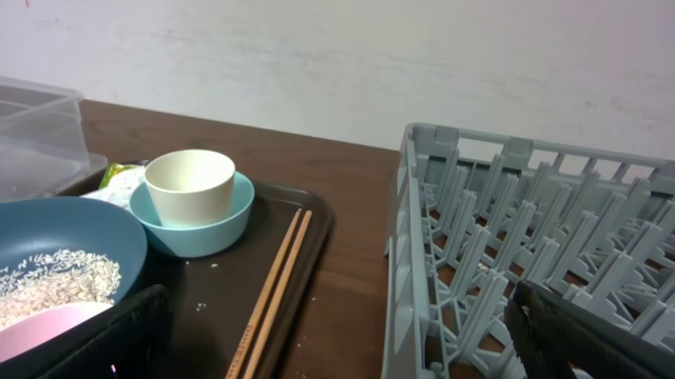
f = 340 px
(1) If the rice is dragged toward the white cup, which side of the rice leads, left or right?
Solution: right
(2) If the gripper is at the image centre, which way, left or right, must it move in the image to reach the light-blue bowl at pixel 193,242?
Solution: left
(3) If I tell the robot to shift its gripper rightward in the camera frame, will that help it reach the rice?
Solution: no
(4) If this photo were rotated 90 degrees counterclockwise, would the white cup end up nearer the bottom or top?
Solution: bottom
